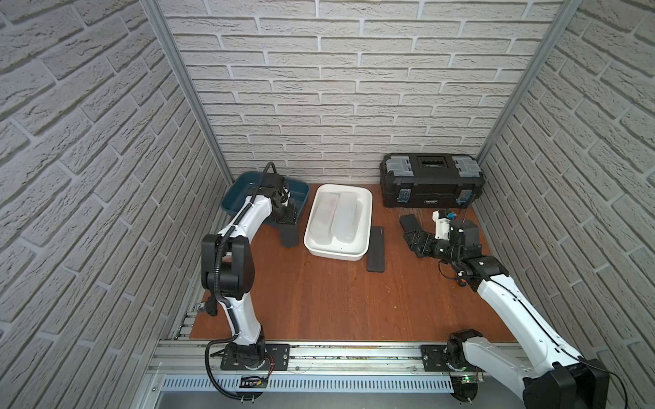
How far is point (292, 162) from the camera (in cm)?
118.9
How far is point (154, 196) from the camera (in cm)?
74.2
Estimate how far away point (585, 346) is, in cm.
67.3
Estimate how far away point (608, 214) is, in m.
0.608
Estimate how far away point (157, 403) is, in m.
0.691
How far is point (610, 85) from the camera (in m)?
0.605
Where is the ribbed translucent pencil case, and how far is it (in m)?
(346, 227), 0.971 m
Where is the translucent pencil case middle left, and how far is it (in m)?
(323, 216), 0.995 m
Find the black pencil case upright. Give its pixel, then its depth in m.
(375, 256), 0.959 m
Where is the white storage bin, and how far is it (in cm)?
(357, 250), 98.0 cm
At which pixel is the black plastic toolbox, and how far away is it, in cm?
(408, 180), 101.2 cm
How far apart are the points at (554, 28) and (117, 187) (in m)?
1.302
